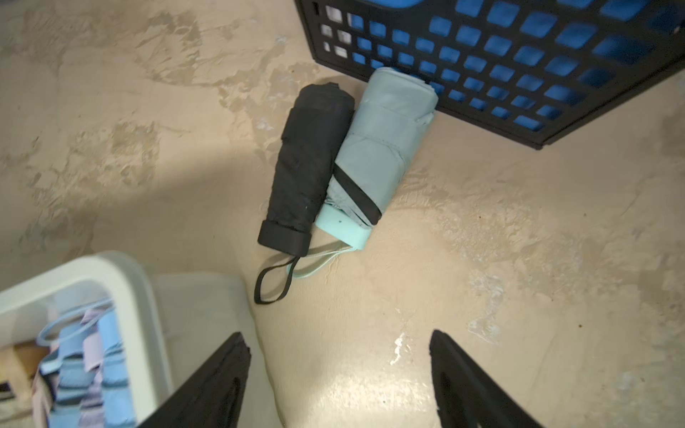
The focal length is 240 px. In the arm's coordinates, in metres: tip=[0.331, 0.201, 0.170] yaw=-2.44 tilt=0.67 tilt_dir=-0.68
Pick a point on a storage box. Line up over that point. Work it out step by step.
Storage box: pixel (111, 266)
Going straight down, the gripper lands at: (361, 296)
Error right in the picture ≈ -0.124 m
Error up in the picture ≈ 0.028 m
Picture right, in the arm's axes = (cos(yaw), sin(yaw)) = (cos(-2.44), sin(-2.44)) = (-0.764, -0.645)
Picture up, in the arm's axes = (-sin(yaw), cos(yaw)) = (0.645, -0.764)
Move = error right · picture right + error up · picture up = -0.124 · (-0.764, -0.645) + 0.028 · (0.645, -0.764) = (0.113, 0.059) m
Target = tip + move = (0.331, 0.201) + (0.113, 0.059) = (0.444, 0.260) m
Length of the move = √(0.113² + 0.059²) = 0.127 m
Already lined up (within 0.02 m)? 0.127 ≥ 0.02, so no
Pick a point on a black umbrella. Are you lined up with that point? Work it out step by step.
Black umbrella: pixel (308, 163)
Going straight down, the gripper lands at: (361, 296)
Error right in the picture ≈ -0.048 m
Error up in the picture ≈ 0.118 m
Picture right, in the arm's axes = (cos(yaw), sin(yaw)) = (cos(-2.44), sin(-2.44)) = (-0.764, -0.645)
Picture up, in the arm's axes = (-sin(yaw), cos(yaw)) = (0.645, -0.764)
Move = error right · picture right + error up · picture up = -0.048 · (-0.764, -0.645) + 0.118 · (0.645, -0.764) = (0.113, -0.059) m
Target = tip + move = (0.331, 0.201) + (0.113, -0.059) = (0.444, 0.142) m
Length of the move = √(0.113² + (-0.059)²) = 0.127 m
Lined up (within 0.02 m)? 0.127 ≥ 0.02, so no
